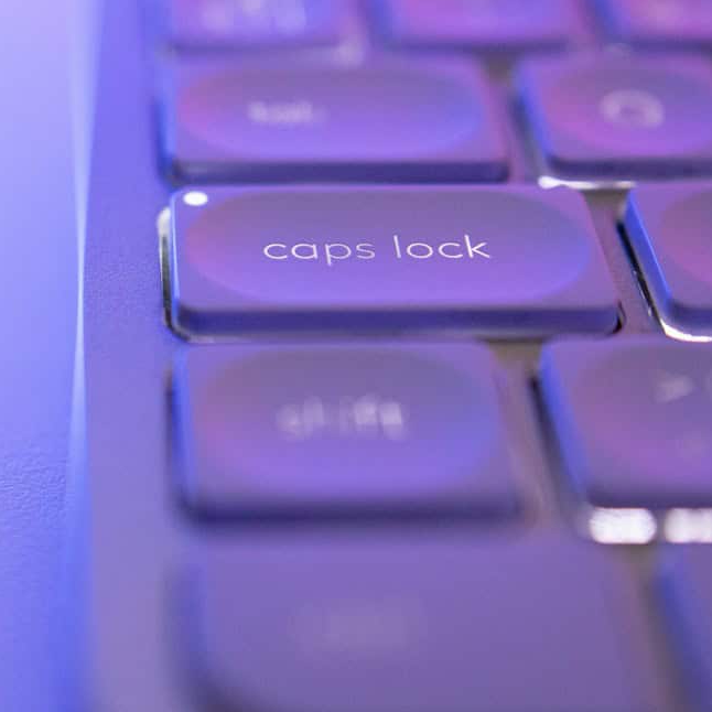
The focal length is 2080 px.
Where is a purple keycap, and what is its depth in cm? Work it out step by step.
Location: (421, 645)
Edges: (189, 627), (636, 662)
Size in the image = √((636 - 189)² + (662 - 627)²) = 448 px
True size ≈ 2.6 cm
Distance = focal length · true size / size in the image = 2080 · 2.6 / 448 = 12.1 cm
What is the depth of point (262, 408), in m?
0.13
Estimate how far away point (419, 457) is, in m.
0.13
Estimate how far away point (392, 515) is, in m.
0.13
